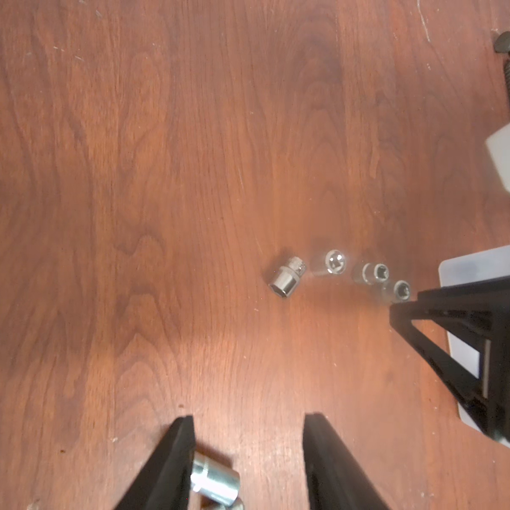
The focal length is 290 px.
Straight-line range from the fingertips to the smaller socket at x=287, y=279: 11 cm.
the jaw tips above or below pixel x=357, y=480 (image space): Above.
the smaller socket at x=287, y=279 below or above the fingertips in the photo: Above.
